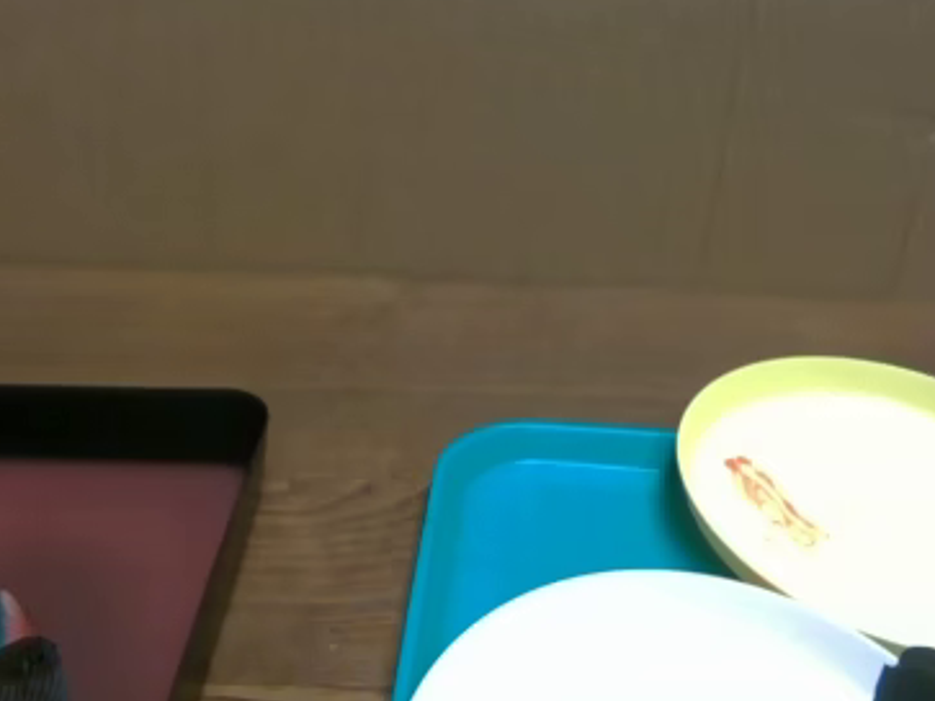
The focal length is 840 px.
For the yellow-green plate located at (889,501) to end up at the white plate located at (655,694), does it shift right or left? left
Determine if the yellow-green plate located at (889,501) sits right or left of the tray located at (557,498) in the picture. right
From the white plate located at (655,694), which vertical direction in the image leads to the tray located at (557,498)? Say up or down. up
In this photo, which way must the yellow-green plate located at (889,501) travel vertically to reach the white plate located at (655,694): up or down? down
